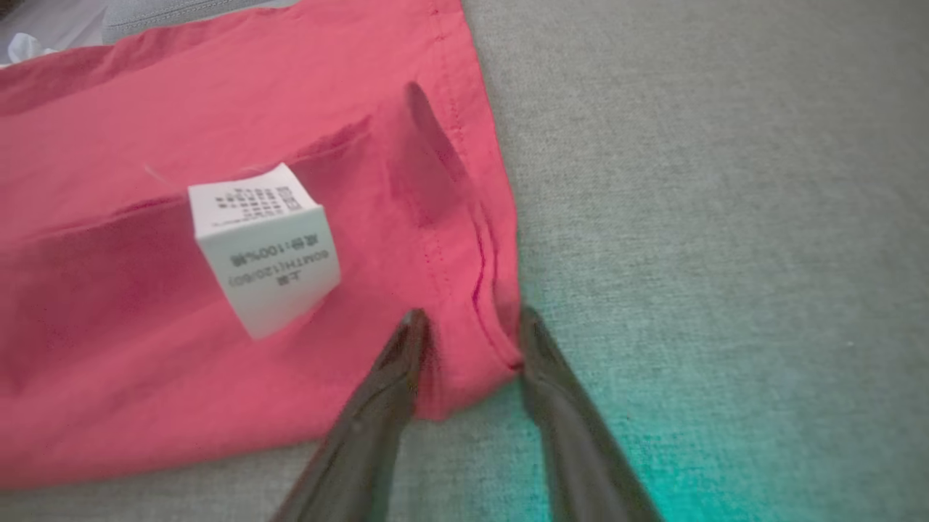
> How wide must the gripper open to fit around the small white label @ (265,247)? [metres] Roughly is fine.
Roughly 0.03 metres.
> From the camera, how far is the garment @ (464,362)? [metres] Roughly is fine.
Roughly 0.09 metres.
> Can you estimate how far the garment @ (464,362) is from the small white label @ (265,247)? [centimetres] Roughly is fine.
Roughly 6 centimetres.
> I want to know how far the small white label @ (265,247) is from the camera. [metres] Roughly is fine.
Roughly 0.08 metres.
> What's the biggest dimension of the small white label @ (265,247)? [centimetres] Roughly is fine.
Roughly 4 centimetres.
